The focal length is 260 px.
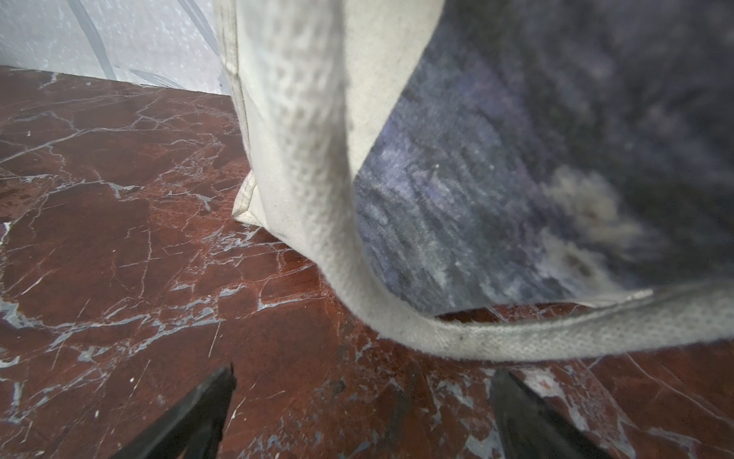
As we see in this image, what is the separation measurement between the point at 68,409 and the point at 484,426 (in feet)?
0.779

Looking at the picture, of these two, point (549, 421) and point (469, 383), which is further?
point (469, 383)

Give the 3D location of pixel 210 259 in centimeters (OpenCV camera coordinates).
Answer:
(-12.1, 2.2, 21.0)

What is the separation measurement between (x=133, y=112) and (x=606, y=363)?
56.1 cm

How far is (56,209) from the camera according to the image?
233mm

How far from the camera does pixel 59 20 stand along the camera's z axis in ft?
1.298

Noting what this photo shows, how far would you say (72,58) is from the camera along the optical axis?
430 mm

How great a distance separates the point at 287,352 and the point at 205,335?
0.057 m

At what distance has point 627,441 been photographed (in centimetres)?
15.2

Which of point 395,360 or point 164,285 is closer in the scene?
point 395,360

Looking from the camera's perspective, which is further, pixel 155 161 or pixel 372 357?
pixel 155 161

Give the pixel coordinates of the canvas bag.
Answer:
(557, 139)

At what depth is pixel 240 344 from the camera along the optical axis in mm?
172

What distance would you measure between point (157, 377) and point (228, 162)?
209 millimetres

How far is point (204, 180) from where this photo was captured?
27.2 cm

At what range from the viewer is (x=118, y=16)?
0.382 metres

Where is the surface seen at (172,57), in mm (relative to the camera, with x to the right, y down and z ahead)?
(-296, -258, 410)

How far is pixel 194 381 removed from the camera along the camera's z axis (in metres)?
0.157
